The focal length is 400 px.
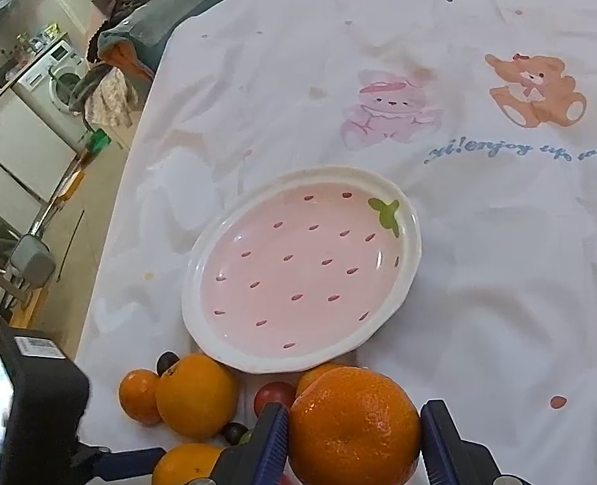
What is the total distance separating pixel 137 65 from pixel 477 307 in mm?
593

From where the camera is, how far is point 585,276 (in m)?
0.216

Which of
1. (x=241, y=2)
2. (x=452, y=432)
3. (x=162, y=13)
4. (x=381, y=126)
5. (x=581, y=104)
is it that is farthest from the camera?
(x=241, y=2)

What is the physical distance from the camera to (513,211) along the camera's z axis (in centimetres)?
26.9

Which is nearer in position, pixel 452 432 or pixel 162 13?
pixel 452 432

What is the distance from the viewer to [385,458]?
0.094 meters

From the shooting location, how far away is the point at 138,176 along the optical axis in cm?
52.5

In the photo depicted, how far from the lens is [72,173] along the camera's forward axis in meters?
2.382

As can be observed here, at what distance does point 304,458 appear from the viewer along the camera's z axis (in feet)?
0.333

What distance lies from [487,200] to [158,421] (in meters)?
0.315

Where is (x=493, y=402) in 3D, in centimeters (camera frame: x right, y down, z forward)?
(11.2, 9.0, 19.7)

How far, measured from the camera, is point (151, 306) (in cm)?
36.4

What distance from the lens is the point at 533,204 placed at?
26.5cm

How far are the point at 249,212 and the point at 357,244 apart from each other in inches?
4.37

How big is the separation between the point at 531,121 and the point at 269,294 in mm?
291

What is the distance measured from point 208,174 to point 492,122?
31.2cm

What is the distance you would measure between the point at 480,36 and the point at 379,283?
374 mm

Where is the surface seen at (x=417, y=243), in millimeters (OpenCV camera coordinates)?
(84, 0, 276)

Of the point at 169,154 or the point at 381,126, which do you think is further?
the point at 169,154

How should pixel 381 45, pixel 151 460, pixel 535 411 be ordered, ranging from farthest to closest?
pixel 381 45 > pixel 151 460 > pixel 535 411

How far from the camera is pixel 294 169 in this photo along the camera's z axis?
40.7 cm

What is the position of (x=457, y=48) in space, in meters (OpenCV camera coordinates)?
(0.185, -0.252, 0.430)

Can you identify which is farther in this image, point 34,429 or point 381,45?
point 381,45
